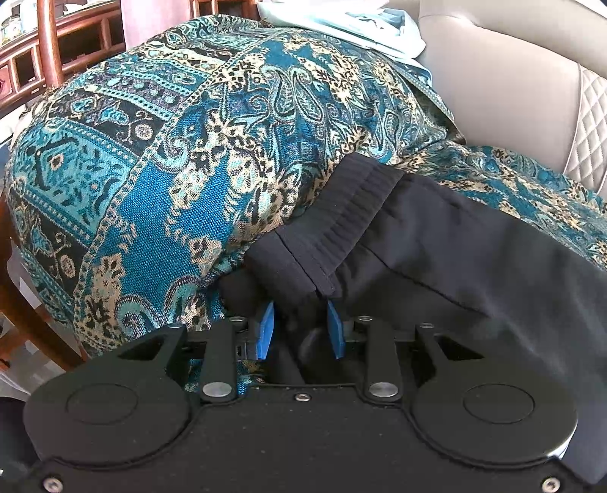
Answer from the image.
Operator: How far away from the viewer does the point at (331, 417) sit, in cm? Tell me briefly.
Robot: Looking through the camera, the point at (331, 417) is about 5.1 centimeters away.
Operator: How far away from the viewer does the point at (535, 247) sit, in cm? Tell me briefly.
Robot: Looking through the camera, the point at (535, 247) is about 16.5 centimeters away.
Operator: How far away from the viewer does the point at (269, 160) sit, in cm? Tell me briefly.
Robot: Looking through the camera, the point at (269, 160) is about 21.8 centimeters away.
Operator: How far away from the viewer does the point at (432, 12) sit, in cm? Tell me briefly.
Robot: Looking through the camera, the point at (432, 12) is about 39.4 centimeters away.
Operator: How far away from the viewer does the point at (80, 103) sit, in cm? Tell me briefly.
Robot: Looking through the camera, the point at (80, 103) is about 15.5 centimeters away.
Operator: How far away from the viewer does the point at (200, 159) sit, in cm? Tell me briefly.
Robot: Looking through the camera, the point at (200, 159) is about 18.4 centimeters away.
